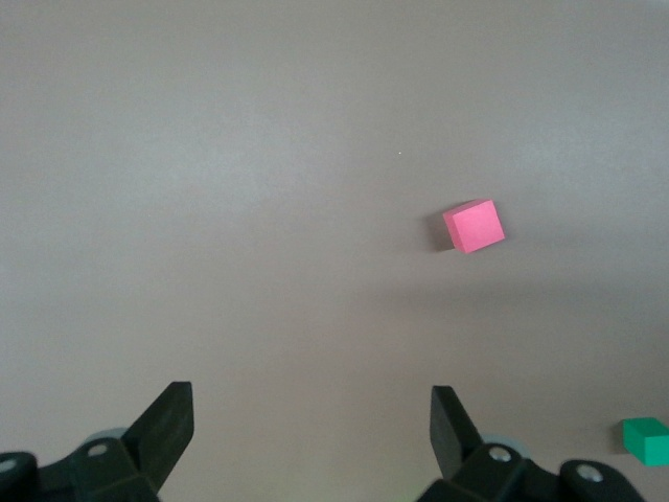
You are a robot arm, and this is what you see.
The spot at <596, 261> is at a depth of 63.0 centimeters.
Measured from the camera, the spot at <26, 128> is 63.0 centimeters away.
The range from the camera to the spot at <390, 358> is 66.4 centimeters.
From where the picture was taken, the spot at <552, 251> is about 63.0 centimeters away.
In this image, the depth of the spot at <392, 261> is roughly 64.1 centimeters.
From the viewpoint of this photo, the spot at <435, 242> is 63.4 centimeters away.
